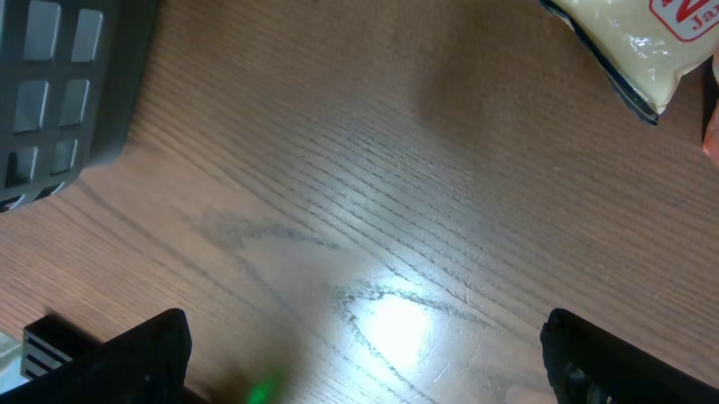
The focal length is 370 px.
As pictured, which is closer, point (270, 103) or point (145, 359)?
point (145, 359)

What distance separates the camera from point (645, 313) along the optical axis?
19.8 centimetres

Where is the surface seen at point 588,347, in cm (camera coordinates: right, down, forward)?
(4.6, 3.0, 7.4)

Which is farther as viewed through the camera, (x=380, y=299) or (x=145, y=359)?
(x=380, y=299)

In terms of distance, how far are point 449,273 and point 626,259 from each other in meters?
0.093

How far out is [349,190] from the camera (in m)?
0.222

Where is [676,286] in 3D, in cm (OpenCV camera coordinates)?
(16.6, 4.4, 19.0)

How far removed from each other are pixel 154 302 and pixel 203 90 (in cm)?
18.1

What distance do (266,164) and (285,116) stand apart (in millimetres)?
34

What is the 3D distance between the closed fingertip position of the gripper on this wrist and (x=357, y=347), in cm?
17.4

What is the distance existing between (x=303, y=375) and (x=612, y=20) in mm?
280

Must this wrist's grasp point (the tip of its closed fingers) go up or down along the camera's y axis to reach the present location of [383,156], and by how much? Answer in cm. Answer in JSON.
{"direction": "up", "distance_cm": 6.0}

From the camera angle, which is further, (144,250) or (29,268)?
(29,268)

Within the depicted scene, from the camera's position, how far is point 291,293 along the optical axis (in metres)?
0.257

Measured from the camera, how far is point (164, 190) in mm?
259

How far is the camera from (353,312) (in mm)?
248

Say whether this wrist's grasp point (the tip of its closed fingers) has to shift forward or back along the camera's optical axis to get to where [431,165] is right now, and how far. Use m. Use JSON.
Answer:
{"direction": "forward", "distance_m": 0.110}

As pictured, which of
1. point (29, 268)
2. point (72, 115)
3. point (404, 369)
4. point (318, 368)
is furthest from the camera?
point (29, 268)

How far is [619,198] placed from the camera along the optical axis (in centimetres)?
18.5

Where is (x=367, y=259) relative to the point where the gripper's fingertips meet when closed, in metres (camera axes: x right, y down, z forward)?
(0.005, 0.003, 0.138)

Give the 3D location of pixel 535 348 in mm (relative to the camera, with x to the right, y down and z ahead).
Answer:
(106, 89, 221)

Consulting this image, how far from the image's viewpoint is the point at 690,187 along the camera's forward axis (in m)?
0.176

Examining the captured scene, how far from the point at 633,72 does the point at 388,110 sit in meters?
0.110

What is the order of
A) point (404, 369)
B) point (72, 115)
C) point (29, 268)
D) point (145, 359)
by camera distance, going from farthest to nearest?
point (29, 268) > point (404, 369) > point (72, 115) > point (145, 359)

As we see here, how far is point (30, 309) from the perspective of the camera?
1.125 feet

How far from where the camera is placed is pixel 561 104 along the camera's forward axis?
0.589 ft
